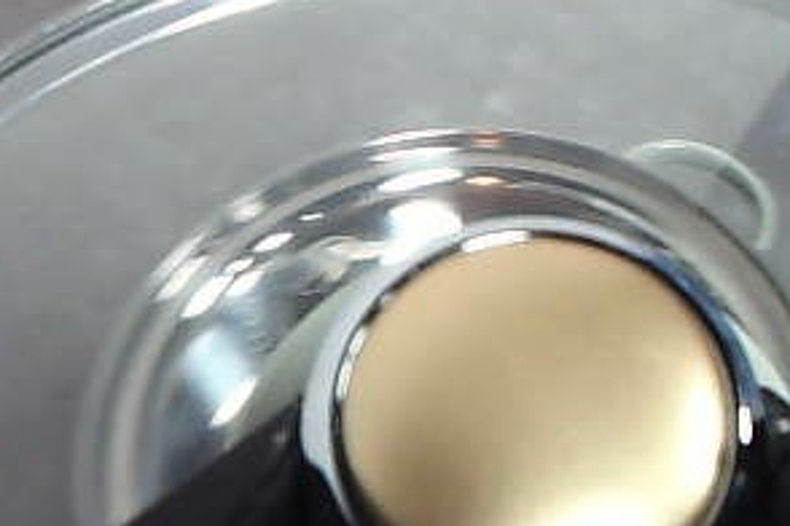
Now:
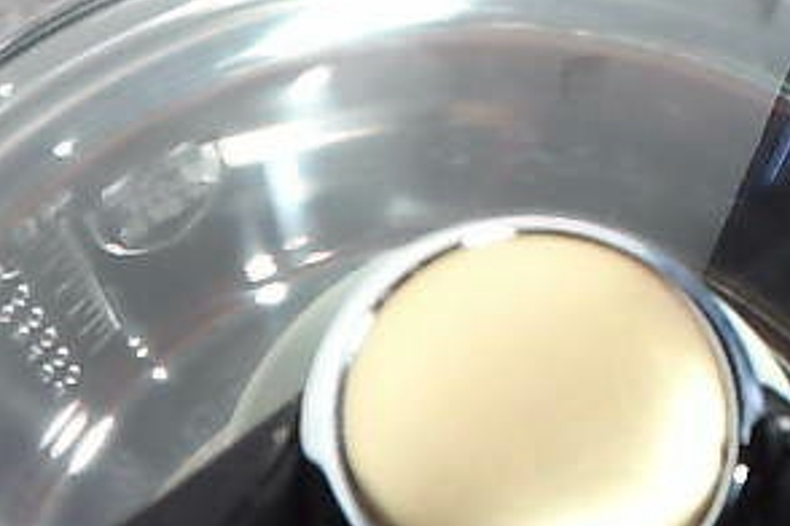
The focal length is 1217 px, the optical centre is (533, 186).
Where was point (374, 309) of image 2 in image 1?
moved
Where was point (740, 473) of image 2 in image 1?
moved
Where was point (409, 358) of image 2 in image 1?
moved
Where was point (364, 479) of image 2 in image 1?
moved
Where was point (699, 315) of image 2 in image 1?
moved
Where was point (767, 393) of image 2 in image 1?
on the gripper
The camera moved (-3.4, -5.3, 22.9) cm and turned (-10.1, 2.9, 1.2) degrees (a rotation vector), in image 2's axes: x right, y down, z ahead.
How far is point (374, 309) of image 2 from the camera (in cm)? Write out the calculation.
Same point in image 1: it moved, so can't triangulate
Depth by eye: about 11.7 cm
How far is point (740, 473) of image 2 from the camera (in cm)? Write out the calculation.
Same point in image 1: it moved, so can't triangulate
Depth by eye: about 11.1 cm
